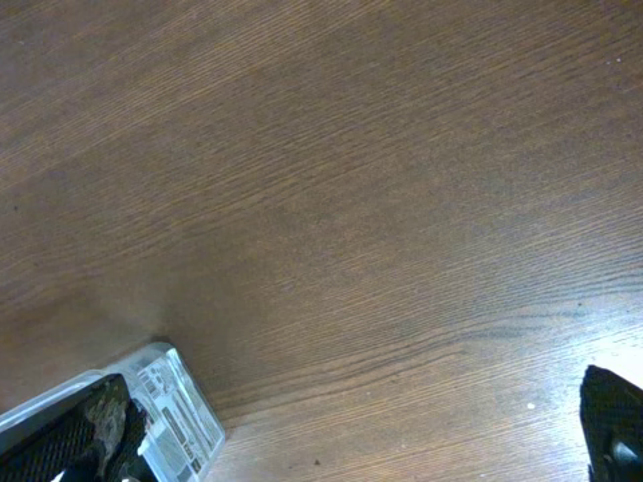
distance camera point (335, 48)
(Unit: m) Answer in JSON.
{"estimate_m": 0.335}
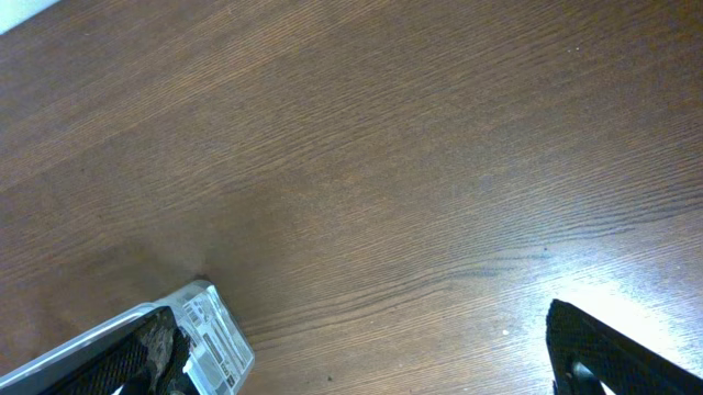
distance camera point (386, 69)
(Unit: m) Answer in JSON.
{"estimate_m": 0.334}
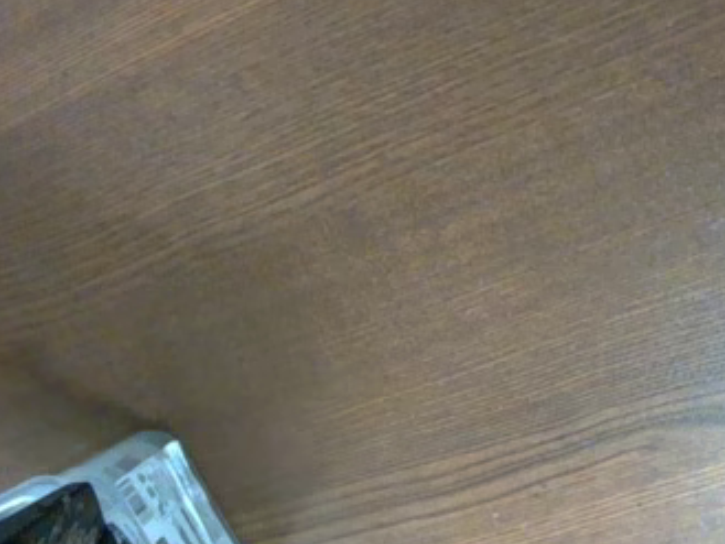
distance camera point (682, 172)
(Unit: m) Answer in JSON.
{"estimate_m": 0.317}
